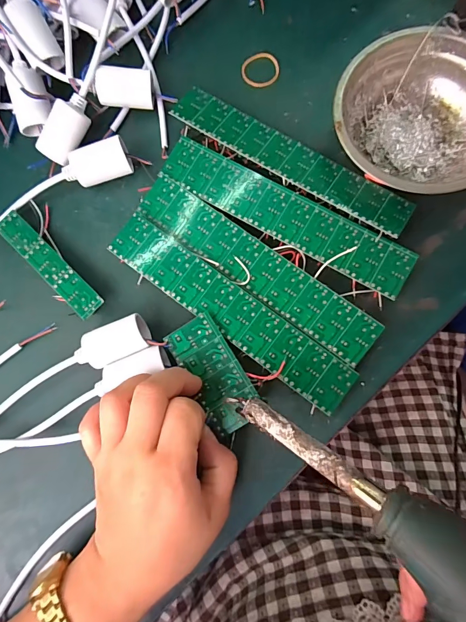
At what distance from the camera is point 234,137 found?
0.939 feet

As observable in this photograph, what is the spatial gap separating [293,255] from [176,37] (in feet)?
0.759

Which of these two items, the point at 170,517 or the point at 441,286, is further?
the point at 441,286

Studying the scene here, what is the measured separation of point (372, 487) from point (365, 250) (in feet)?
0.534

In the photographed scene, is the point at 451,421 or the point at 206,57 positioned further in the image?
the point at 451,421

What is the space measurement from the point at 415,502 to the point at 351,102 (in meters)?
0.279

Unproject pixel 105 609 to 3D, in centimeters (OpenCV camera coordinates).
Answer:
(-7.2, 16.8, 20.1)

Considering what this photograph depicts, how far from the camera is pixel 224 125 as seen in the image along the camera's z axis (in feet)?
0.948

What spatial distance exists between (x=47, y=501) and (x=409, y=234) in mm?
335

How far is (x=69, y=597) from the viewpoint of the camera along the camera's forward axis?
0.207m

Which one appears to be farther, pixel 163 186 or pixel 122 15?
pixel 122 15

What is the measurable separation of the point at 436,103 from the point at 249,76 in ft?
0.517

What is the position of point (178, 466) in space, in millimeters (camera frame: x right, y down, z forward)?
(-30, 86, 198)

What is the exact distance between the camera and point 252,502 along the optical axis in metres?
0.257

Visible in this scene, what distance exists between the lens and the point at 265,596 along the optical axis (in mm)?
303

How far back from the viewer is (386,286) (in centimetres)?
26.0

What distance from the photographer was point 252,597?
31.0 centimetres

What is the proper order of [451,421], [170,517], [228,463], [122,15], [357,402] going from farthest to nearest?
[451,421] → [122,15] → [357,402] → [228,463] → [170,517]

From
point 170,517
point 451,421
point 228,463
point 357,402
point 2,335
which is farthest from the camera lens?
point 451,421

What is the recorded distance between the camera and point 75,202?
30.3 cm

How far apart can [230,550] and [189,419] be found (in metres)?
0.206

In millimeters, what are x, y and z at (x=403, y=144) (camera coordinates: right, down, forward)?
(138, -134, 290)

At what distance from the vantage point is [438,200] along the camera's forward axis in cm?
27.8
